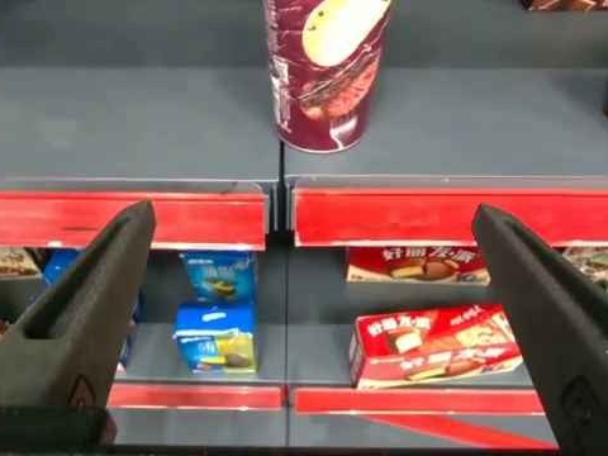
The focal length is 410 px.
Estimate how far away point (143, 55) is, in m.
0.379
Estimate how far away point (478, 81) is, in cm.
33.6
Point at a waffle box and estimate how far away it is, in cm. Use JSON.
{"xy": [438, 343], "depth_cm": 51.1}
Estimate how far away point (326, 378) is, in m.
0.600
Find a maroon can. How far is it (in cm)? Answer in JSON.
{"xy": [323, 32], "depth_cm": 22.3}
